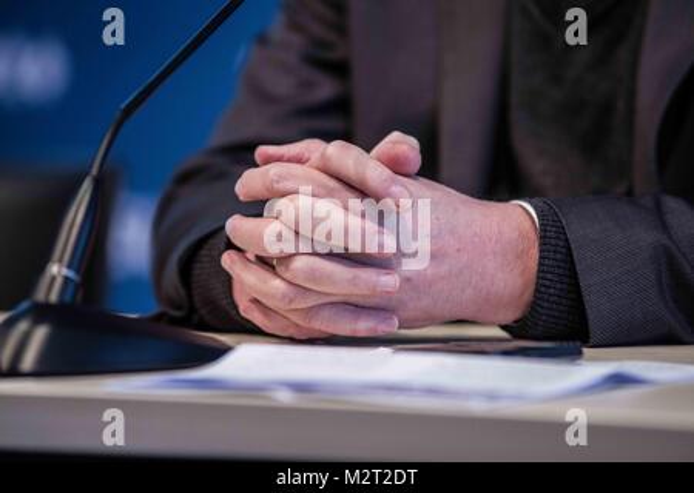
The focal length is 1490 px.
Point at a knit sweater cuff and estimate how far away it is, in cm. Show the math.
Location: (554, 285)
Edge pixels: (549, 201), (554, 339)
Apparent size = sqrt((554 - 549)^2 + (339 - 201)^2) = 138 px
Actual size: about 7.8 cm
Distance from the camera = focal length * actual size / apparent size = 1490 * 7.8 / 138 = 84.2 cm
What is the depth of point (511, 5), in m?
1.071
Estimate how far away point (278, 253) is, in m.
0.824
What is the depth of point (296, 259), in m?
0.810
